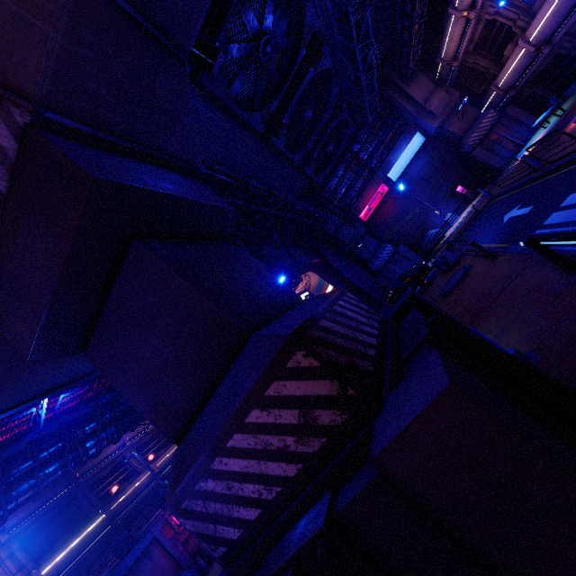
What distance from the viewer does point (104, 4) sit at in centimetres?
312

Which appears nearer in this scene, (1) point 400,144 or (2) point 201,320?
(2) point 201,320

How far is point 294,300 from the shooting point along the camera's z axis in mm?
4777

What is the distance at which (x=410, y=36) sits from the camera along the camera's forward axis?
1828cm

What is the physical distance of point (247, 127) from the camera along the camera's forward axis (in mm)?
13148

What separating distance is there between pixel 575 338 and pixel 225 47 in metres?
12.0

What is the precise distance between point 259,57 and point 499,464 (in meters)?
13.7

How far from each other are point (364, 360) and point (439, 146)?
3120cm

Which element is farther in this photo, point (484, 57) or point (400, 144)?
point (400, 144)

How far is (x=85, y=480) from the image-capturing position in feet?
83.3

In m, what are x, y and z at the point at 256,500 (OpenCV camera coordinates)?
(-0.31, 2.13, 2.88)

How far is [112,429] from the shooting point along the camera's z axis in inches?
784

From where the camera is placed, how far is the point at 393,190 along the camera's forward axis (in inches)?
1145

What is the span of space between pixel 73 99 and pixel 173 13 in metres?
1.71

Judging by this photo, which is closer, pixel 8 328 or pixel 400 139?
pixel 8 328

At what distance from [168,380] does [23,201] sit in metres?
2.74

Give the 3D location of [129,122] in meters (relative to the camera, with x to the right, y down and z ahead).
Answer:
(-2.28, -2.37, 4.14)

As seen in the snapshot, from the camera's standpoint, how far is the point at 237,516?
299 cm

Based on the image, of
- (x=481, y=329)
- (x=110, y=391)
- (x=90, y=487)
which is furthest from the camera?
(x=90, y=487)

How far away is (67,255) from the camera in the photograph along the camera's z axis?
3.33 m

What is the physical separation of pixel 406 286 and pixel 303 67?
1433 cm

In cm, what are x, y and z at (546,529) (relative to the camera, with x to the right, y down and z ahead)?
(141, 132, 157)

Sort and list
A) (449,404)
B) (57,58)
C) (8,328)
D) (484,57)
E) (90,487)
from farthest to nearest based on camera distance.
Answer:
(90,487)
(484,57)
(8,328)
(57,58)
(449,404)
